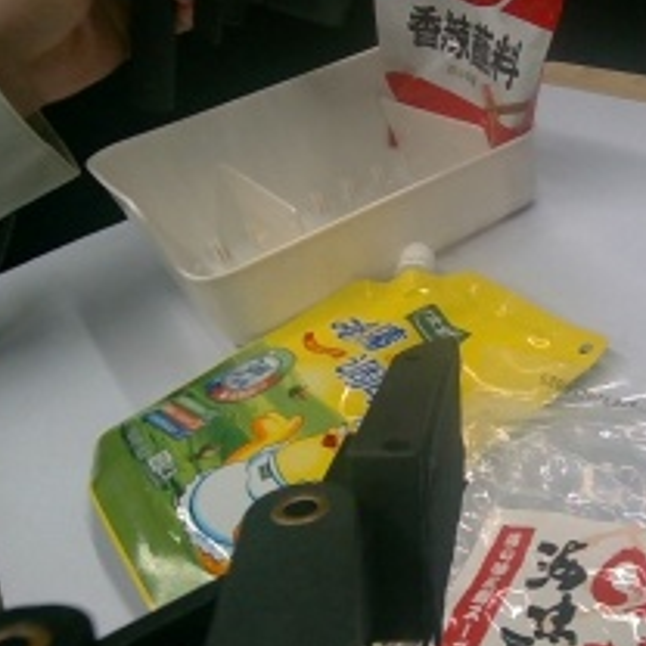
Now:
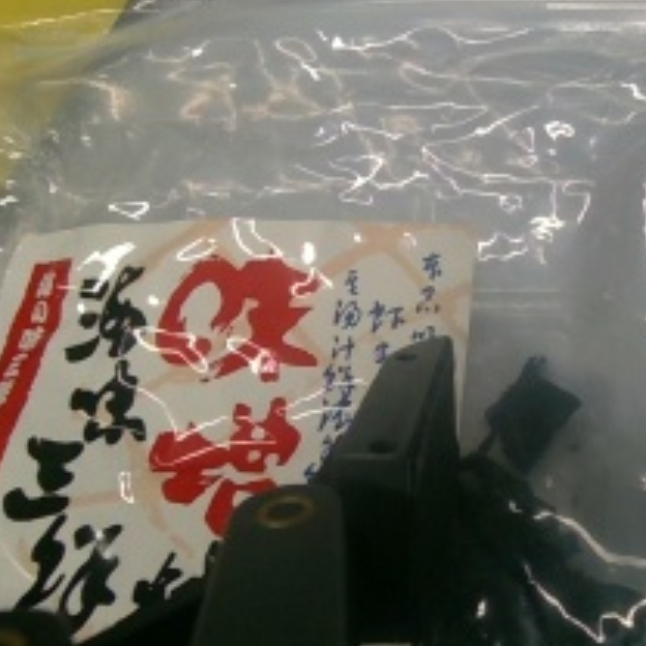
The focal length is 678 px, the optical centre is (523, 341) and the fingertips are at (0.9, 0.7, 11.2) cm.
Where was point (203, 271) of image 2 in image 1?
[626, 554]
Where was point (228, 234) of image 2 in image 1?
[645, 537]
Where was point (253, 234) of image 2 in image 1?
out of view
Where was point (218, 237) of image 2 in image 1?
[639, 537]
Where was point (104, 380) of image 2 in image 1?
[551, 603]
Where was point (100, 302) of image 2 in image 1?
[550, 557]
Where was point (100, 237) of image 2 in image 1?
[557, 520]
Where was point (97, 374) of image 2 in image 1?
[546, 598]
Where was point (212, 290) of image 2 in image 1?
[631, 566]
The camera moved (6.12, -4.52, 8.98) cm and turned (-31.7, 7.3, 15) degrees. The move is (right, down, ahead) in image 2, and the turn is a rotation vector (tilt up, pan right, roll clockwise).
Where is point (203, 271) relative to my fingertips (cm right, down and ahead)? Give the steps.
Same point in image 1: (626, 554)
Lens distortion: small
Corrected for the turn = (626, 554) rotated by (31.7, -7.3, -15) degrees = (538, 150)
Shift in x = 538 − 203 = 335 px
Pixels from centre = 538 − 523 = 15 px
Depth = (focal length × move right − pixels from centre × move ahead) / shift = (678 × 6.12 − 15 × 8.98) / 335 = (4149.36 − 134.7) / 335 = 4014.66 / 335 = 12.0 cm
Right of the camera = (x − centre x) × depth / focal length = (203 − 523) × 12.0 / 678 = -5.7 cm
Down from the camera = (y − centre y) × depth / focal length = (271 − 341) × 12.0 / 678 = -1.2 cm
From the fingertips = (right, down, depth) − fingertips = (-5.7, -1.2, 12.0) − (0.9, 0.7, 11.2) = (-6.6, -1.9, 0.8) cm
Would closing now pinch that exact spot? no
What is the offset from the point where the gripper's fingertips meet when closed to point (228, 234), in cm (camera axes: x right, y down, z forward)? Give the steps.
Same point in image 1: (645, 537)
Lens distortion: small
Corrected for the turn = (645, 537) rotated by (31.7, -7.3, -15) degrees = (553, 129)
Shift in x = 553 − 228 = 325 px
Pixels from centre = 553 − 523 = 30 px
Depth = (focal length × move right − pixels from centre × move ahead) / shift = (678 × 6.12 − 30 × 8.98) / 325 = (4149.36 − 269.4) / 325 = 3879.96 / 325 = 11.9 cm
Right of the camera = (x − centre x) × depth / focal length = (228 − 523) × 11.9 / 678 = -5.2 cm
Down from the camera = (y − centre y) × depth / focal length = (234 − 341) × 11.9 / 678 = -1.9 cm
From the fingertips = (right, down, depth) − fingertips = (-5.2, -1.9, 11.9) − (0.9, 0.7, 11.2) = (-6.1, -2.6, 0.7) cm
Would closing now pinch that exact spot? no
